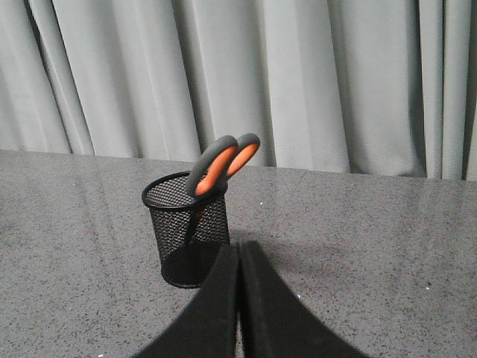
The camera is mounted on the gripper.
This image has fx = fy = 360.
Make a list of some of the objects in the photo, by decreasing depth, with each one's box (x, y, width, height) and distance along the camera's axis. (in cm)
- white curtain: [0, 0, 477, 180]; 58.5 cm
- black mesh pen holder: [142, 172, 88, 116]; 34.9 cm
- scissors with orange-gray handles: [185, 133, 75, 67]; 32.9 cm

